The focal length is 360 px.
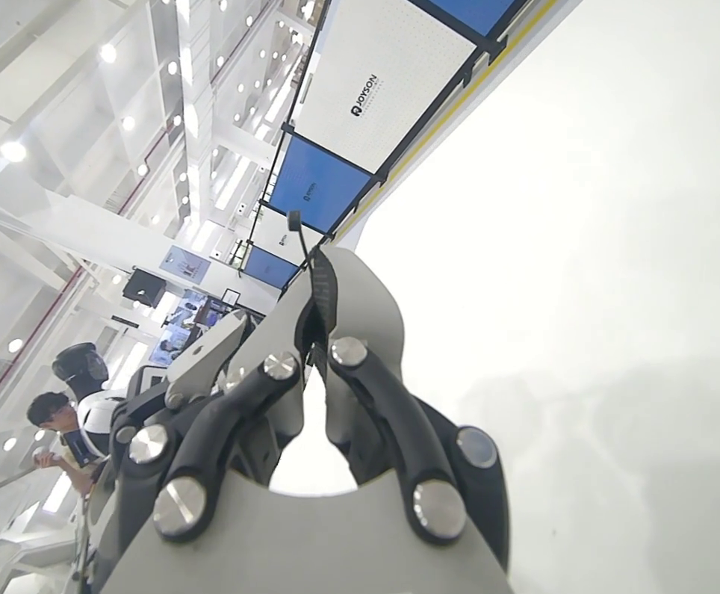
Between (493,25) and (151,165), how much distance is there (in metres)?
5.681

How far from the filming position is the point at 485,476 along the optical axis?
0.240 feet

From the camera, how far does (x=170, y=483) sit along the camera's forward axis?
0.207 feet

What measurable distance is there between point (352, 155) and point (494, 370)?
121.69 inches

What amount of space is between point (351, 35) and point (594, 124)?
2521mm

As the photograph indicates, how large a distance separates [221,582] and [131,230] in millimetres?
5043

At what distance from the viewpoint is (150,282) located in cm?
424.7

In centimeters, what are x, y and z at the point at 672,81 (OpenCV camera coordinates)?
(18.0, -12.6, 20.8)

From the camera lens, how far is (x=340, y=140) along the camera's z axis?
9.538 feet

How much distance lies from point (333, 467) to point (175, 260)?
4.627 m

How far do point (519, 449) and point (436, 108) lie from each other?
9.005ft

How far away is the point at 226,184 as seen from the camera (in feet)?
19.488

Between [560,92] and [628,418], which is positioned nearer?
[628,418]

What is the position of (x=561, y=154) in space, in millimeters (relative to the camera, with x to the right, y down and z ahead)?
(151, -110, 267)

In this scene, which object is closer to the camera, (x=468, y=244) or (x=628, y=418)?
(x=628, y=418)

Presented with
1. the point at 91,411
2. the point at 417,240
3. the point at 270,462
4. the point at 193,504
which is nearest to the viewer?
the point at 193,504

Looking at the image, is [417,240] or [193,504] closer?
[193,504]

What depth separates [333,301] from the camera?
107mm

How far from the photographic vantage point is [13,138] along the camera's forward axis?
10.759ft

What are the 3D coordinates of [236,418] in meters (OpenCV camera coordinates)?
(-0.028, 0.028, 0.077)

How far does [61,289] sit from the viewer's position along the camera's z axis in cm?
491.7

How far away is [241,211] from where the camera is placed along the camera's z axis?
5.997m

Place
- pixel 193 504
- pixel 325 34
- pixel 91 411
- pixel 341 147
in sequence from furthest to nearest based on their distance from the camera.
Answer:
pixel 341 147
pixel 325 34
pixel 91 411
pixel 193 504
